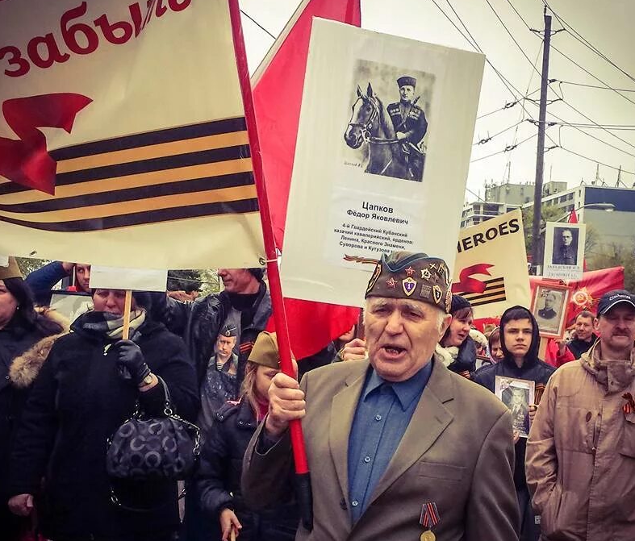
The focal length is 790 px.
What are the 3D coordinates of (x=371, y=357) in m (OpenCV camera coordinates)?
(0.18, 0.29, 2.64)

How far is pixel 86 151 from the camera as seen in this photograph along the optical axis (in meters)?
2.57

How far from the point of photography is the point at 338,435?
256 cm

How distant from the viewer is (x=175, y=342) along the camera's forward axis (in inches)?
158

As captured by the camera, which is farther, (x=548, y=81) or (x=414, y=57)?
(x=548, y=81)

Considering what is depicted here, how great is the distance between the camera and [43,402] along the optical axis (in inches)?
149

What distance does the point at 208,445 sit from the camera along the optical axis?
386 centimetres

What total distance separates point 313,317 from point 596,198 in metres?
72.1

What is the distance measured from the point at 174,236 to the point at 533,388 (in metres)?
3.43

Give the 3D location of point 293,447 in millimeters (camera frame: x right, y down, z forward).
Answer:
(-78, 567, 2532)

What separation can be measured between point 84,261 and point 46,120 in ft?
1.57

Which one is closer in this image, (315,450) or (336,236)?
(315,450)

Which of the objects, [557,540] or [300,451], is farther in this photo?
[557,540]

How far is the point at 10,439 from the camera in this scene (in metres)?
4.46

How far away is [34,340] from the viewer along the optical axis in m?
4.84

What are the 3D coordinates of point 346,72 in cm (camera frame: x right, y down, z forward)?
(13, -86, 346)

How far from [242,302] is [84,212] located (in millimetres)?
2380

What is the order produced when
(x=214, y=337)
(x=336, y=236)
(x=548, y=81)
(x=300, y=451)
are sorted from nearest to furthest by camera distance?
(x=300, y=451) → (x=336, y=236) → (x=214, y=337) → (x=548, y=81)

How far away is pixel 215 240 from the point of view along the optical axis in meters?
2.52

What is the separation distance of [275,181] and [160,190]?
4.47 ft

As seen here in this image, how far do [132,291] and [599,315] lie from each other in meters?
2.50

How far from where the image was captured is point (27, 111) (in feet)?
8.37

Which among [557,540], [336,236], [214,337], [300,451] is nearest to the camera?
[300,451]
